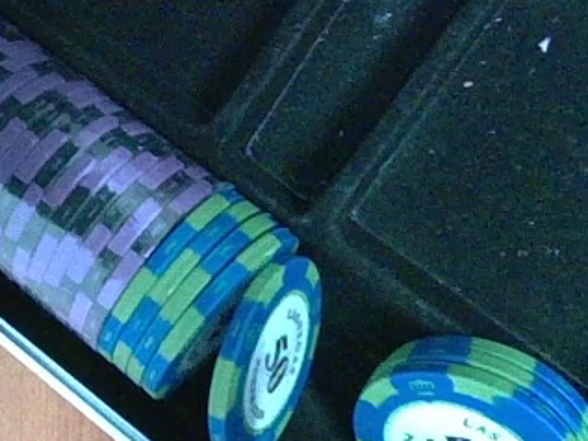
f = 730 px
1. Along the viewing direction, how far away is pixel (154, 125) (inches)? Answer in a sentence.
The depth is 5.5 inches.
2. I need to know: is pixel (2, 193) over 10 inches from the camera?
No.
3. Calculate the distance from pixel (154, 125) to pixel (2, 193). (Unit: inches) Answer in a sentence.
That's roughly 1.3 inches.
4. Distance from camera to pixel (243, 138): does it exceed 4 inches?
Yes.
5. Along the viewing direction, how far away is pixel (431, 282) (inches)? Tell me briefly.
Close to 5.6 inches.
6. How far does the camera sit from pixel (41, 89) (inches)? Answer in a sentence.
It's roughly 5.0 inches from the lens.
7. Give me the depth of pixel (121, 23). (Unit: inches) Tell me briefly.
Depth: 5.7 inches.
